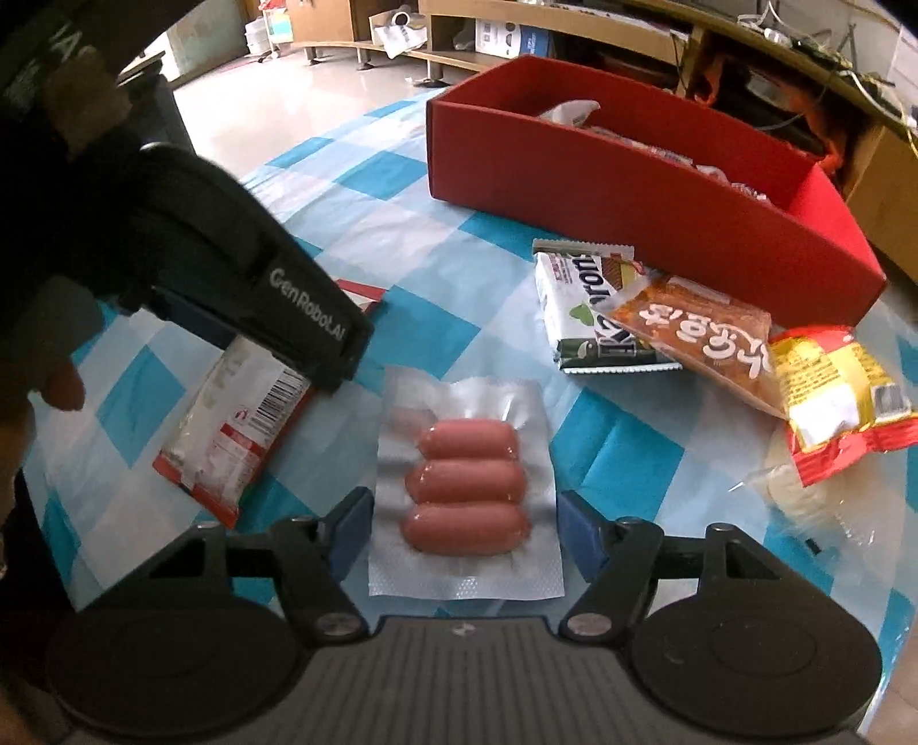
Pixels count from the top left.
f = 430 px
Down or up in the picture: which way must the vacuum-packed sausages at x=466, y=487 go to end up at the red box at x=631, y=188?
up
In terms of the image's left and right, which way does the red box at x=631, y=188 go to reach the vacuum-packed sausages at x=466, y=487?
left
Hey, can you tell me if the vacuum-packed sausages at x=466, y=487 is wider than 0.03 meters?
no
